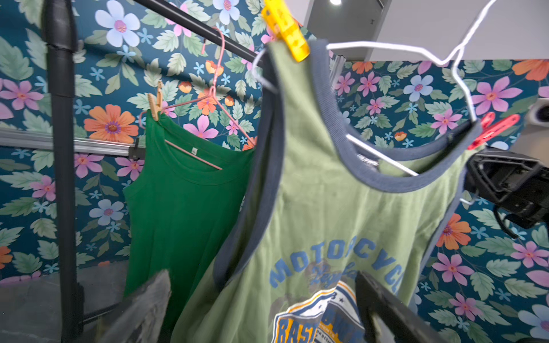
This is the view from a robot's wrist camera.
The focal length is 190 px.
**how far away is the spot at (131, 79) from the camera in this shot
Round it.**
52 cm.

**how far away is the spot at (86, 312) from the camera in this shot
Round it.**
51 cm.

**how far away is the spot at (167, 62) from the camera in this shot
Round it.**
55 cm.

